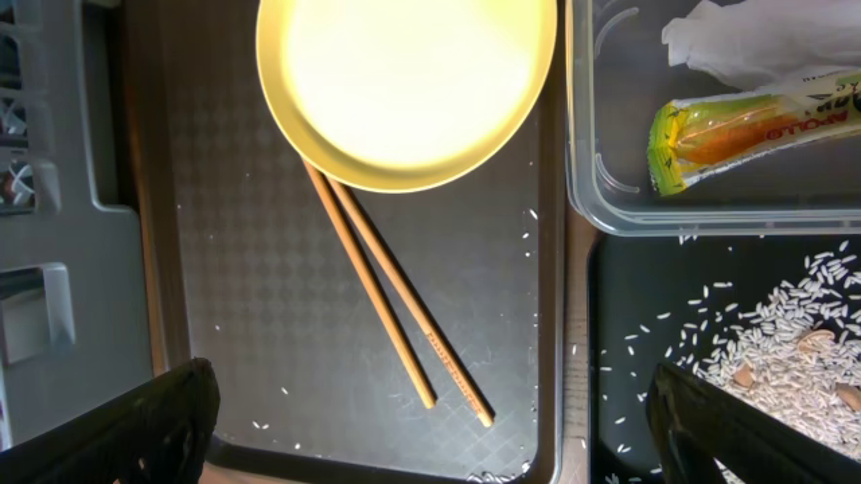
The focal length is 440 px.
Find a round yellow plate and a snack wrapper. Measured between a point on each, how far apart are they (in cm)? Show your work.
Round yellow plate: at (401, 79), depth ≈ 27.7 cm
Snack wrapper: at (716, 132), depth ≈ 21.8 cm
Gap in the image plane ≈ 16.9 cm
Depth gap = 27.7 − 21.8 = 5.9 cm
Total distance = √(gap in the image plane² + depth gap²) = √(16.9² + 5.9²) = 17.9 cm
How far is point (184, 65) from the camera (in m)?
0.32
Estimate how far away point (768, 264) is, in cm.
23.7
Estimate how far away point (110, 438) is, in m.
0.07
